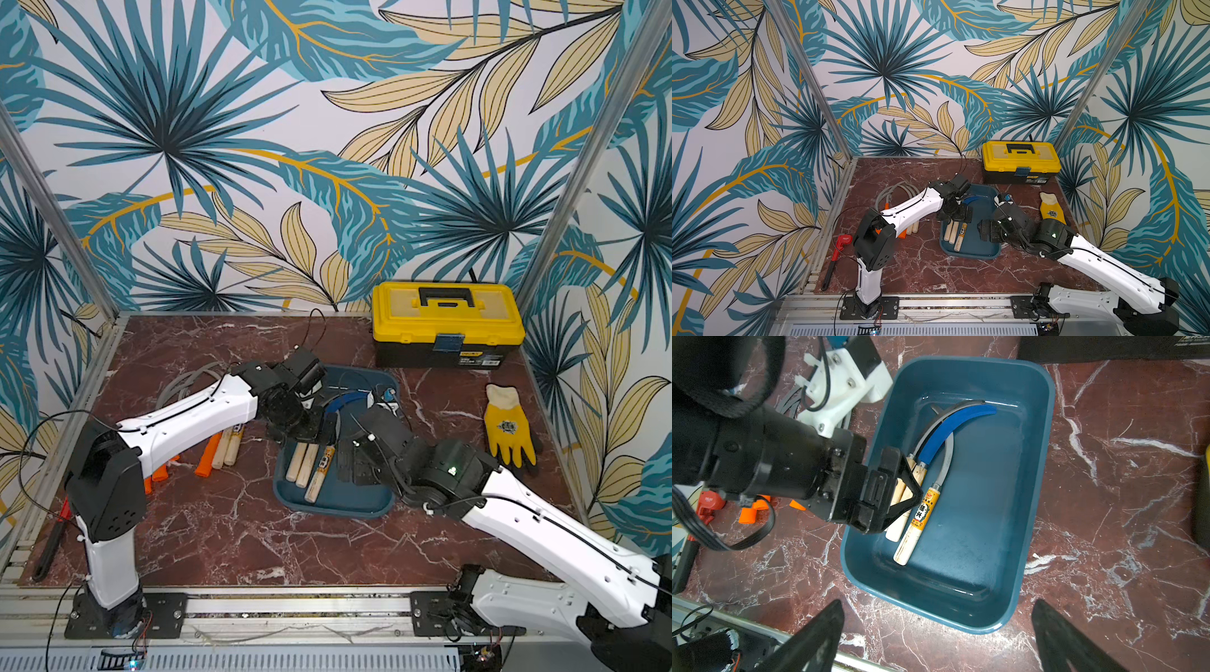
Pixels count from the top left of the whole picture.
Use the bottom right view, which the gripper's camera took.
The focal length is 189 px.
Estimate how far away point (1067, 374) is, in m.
0.332
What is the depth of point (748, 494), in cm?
12.4
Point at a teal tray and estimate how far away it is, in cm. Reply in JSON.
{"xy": [980, 516], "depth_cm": 31.3}
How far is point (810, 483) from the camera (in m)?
0.144
